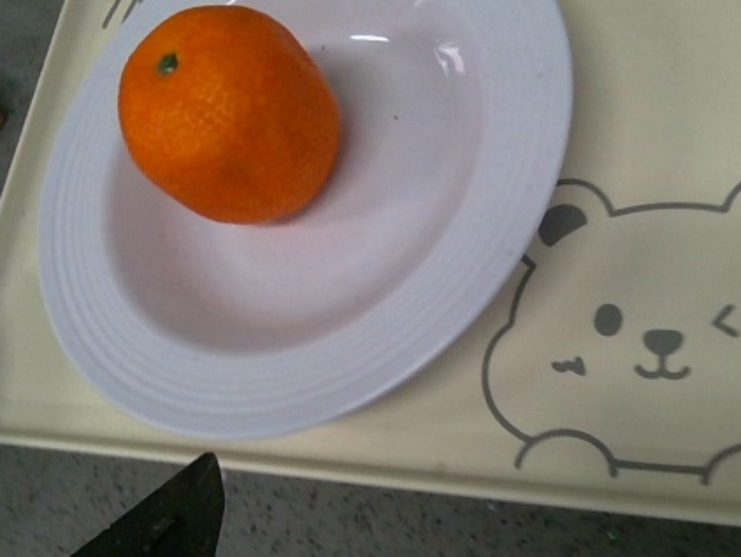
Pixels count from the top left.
### To put the plate at (x=220, y=332) dead centre, is aiming the camera a bit more to the right the correct fix?
No.

### To move the orange at (x=229, y=113) toward the middle of the image, do I slide it right or left?
Right.

### Which border of the image, right or left, is farther from the orange at (x=229, y=113)?
Right.

### Of left or right, which half of the picture contains the part of the plate at (x=220, y=332)?
Left.

